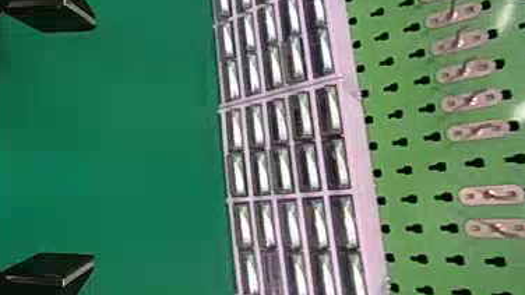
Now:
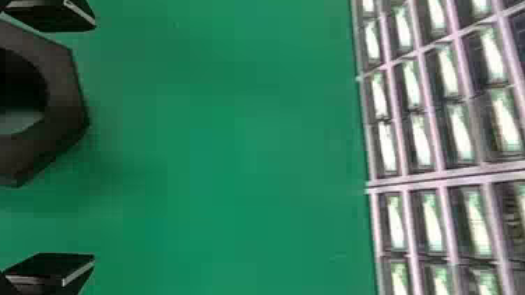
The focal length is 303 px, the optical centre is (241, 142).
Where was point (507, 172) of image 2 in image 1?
[296, 88]
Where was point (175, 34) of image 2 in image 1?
out of view
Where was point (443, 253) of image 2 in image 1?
[263, 144]
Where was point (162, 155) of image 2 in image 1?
[54, 60]
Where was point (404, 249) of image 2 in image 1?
[241, 147]
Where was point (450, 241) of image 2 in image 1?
[267, 135]
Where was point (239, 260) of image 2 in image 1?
[122, 147]
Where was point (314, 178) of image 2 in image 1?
[179, 96]
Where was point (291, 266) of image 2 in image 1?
[162, 156]
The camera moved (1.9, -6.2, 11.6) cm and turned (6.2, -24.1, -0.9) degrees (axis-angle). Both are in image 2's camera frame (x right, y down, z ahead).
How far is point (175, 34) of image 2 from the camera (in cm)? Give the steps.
Match in image 1: out of view, so can't triangulate
Estimated depth ≈ 29.1 cm
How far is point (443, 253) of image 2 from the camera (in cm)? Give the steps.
Match in image 1: (263, 144)
Lens distortion: small
Without the rotation = (263, 144) rotated by (-6.2, 24.1, 0.9) degrees = (404, 181)
Disparity in y = 181 - 253 = -72 px
Pixels from centre = 181 - 142 = 39 px
Depth = (focal length · move down - pixels from centre · move ahead) / disparity = (303 · (-6.2) - 39 · 11.6) / (-72) = (-1878.6 - 452.4) / (-72) = -2331 / (-72) = 32.4 cm
